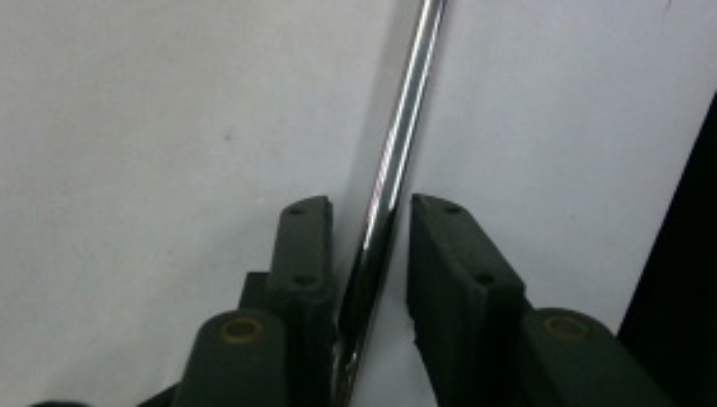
Question: Please give distance of the spot at column 321, row 250 from the rod at column 408, row 90. Report lengths in millimeters.
Answer: 48

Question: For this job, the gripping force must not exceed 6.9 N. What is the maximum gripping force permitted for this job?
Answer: 6.9 N

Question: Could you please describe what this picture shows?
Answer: The picture shows a close view of two dark gripper fingers on either side of a slender, reflective metal bar resting on a light grey or white surface, with a black area at the right edge.

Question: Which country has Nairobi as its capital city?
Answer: Nairobi is the capital city of Kenya.

Question: Please identify which of the spot at column 110, row 133 and the spot at column 321, row 250 is nearest the camera.
Answer: spot at column 321, row 250

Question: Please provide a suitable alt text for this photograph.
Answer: A shiny metal rod lies on a pale surface between two dark gripper fingers.

Question: Length of the straight line joining the spot at column 39, row 8 and the spot at column 715, row 357? Report lengths in millimeters.
Answer: 158

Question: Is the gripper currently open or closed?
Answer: The gripper is open, with a visible gap between its two fingers.

Question: Tell me the distance from the viewpoint to the rod at column 408, row 90. Report lengths in millimeters.
Answer: 114

